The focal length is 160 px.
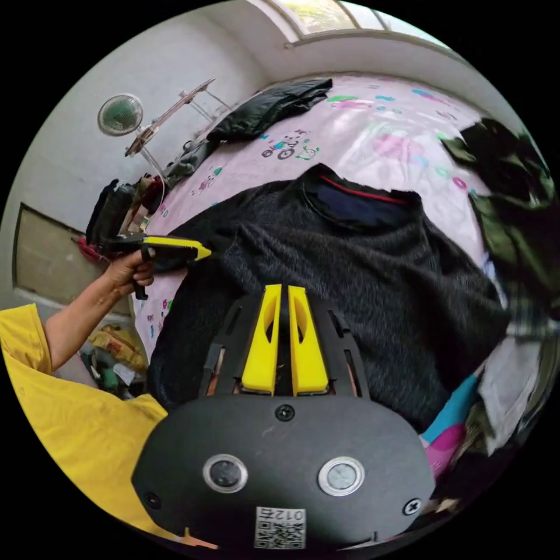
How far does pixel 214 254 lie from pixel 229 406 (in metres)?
0.343

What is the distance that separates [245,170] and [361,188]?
38.6cm

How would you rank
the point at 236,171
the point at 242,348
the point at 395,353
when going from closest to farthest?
the point at 242,348, the point at 395,353, the point at 236,171

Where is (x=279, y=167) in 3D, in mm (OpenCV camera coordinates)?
(-6, -340, 401)

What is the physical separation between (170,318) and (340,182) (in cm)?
53.7

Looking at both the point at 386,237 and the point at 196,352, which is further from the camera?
the point at 196,352

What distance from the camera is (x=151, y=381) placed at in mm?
370

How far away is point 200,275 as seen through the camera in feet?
1.248

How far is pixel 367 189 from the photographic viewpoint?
0.273 metres

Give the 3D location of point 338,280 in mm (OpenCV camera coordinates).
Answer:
(87, -8, 240)

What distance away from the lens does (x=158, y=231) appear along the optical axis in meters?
0.651

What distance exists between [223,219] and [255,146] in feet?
1.228

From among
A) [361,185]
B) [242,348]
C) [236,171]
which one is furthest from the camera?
[236,171]

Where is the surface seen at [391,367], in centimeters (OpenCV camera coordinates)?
(15.7, 11.6, 18.5)

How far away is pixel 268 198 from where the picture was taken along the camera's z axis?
365mm

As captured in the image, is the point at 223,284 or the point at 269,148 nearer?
the point at 223,284

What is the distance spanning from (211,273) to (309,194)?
27.8cm

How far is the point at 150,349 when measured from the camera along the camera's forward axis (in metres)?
0.449

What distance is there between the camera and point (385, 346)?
0.640 feet

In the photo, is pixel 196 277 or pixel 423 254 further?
pixel 196 277

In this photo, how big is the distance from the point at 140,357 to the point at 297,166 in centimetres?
83.6

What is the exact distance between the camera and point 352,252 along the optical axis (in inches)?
9.21

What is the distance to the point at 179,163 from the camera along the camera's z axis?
2.113 ft
